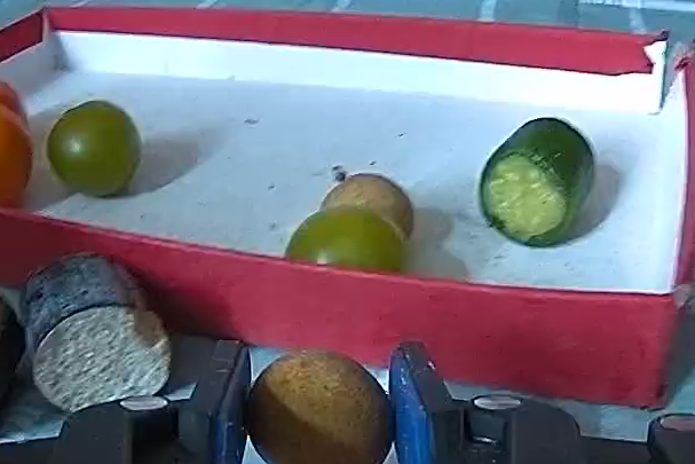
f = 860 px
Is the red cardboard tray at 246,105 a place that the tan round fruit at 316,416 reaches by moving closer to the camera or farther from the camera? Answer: Farther
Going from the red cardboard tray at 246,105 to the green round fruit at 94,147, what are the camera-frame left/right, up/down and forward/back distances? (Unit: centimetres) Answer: 4.7 centimeters left, then 1.9 centimeters down, then 8.0 centimeters back
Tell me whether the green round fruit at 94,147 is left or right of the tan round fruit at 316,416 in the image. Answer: Left
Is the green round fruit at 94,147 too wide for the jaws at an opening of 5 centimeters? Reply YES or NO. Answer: NO
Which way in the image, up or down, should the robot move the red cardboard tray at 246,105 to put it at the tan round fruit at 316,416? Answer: Down
